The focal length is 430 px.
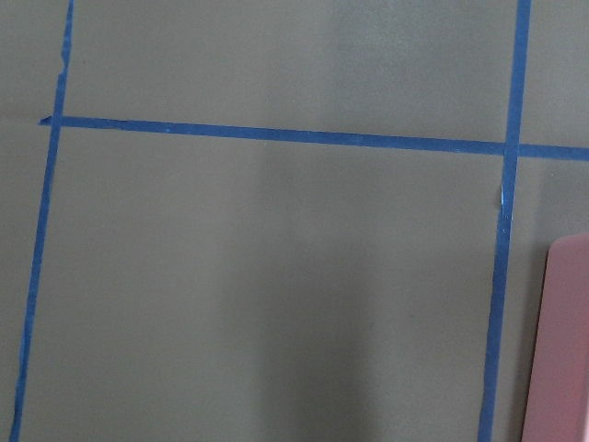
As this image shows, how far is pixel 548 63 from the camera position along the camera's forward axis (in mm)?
331

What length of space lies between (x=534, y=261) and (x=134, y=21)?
0.399m

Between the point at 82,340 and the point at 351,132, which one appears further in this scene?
the point at 82,340

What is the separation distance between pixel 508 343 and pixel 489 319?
0.022 metres

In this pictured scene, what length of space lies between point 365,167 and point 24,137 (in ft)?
1.054

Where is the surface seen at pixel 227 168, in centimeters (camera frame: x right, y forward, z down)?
(-5.9, 36.9, -4.5)

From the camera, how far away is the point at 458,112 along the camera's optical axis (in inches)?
13.39

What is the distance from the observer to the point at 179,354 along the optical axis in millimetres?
367

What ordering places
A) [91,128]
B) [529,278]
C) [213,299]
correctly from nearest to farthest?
[529,278]
[213,299]
[91,128]

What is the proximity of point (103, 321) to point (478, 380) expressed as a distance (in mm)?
318

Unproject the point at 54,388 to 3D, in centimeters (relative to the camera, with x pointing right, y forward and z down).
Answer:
(-21.8, 38.4, 15.3)

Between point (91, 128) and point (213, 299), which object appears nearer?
point (213, 299)

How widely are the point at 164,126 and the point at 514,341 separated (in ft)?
1.114

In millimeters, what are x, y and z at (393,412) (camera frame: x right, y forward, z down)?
(77, 336, 153)

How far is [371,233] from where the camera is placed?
346 mm

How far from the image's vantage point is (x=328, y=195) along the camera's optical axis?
0.354m

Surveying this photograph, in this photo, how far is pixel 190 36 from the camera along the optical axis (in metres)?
0.381

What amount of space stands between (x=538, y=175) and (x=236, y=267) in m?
0.252

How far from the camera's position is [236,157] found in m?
0.368

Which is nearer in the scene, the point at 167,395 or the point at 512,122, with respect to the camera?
the point at 512,122

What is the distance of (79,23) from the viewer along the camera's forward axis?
0.399 m

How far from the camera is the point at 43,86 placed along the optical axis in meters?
0.402

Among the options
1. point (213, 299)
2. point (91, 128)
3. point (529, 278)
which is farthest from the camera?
point (91, 128)
